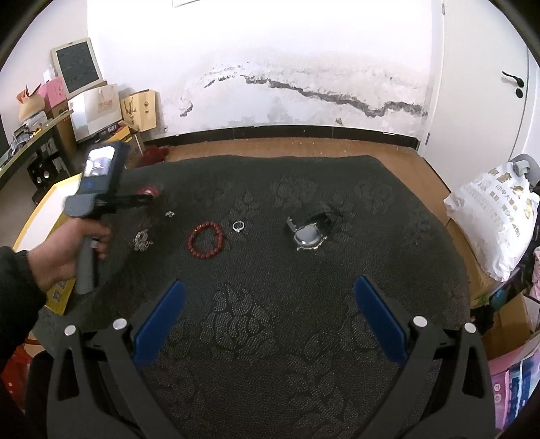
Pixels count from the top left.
point <275, 297> distance from lens = 10 in
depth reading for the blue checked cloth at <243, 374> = not in frame
dark patterned cloth position in the image = <270, 189>
